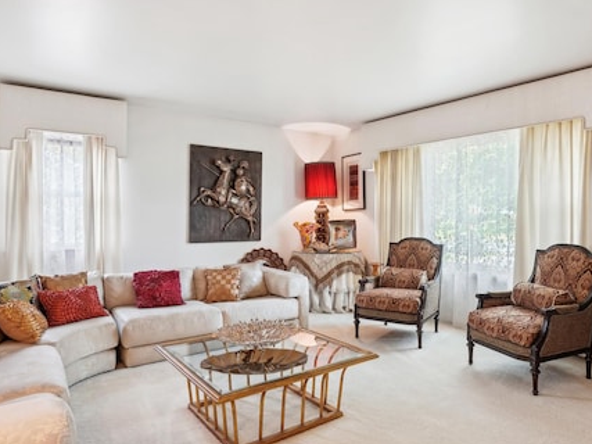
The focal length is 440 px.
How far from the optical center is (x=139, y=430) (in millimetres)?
2726

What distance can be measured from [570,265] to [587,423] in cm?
138

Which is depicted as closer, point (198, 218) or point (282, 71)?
point (282, 71)

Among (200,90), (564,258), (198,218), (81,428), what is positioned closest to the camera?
(81,428)

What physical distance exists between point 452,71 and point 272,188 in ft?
9.88

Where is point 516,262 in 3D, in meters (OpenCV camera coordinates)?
(2.23, 0.41, 4.19)

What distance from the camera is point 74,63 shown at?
382 cm

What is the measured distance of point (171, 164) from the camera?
5.35 m

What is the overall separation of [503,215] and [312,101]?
2.40 m

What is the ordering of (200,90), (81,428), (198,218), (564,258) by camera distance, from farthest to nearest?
(198,218)
(200,90)
(564,258)
(81,428)

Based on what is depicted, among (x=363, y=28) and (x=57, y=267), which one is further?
(x=57, y=267)

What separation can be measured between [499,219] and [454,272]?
89 cm

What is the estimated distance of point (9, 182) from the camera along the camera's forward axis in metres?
4.60

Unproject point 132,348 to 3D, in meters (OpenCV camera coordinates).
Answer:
(-1.33, 1.05, 3.85)

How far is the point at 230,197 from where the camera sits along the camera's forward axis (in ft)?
18.7

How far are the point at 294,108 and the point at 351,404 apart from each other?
339 centimetres

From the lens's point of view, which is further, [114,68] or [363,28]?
[114,68]

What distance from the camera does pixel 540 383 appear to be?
3.12 metres

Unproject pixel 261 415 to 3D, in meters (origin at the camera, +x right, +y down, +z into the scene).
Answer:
(-0.18, 1.04, 2.42)

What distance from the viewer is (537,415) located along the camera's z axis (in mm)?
2633

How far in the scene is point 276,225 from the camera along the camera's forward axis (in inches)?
239

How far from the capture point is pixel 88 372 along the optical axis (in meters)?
3.60

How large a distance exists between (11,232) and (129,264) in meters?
1.11
